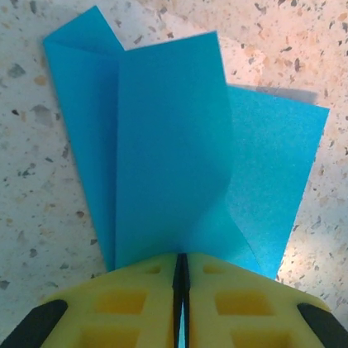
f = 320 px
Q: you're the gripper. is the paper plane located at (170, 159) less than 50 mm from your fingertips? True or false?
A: true
